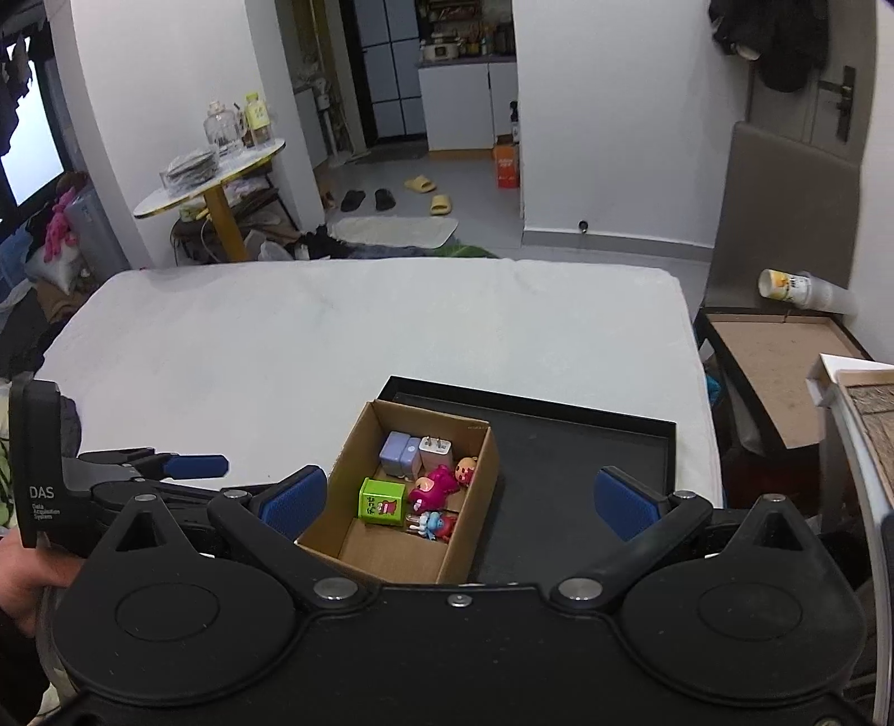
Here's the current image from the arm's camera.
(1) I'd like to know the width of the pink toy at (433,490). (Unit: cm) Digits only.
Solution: 4.4
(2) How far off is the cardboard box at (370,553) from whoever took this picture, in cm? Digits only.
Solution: 45.4
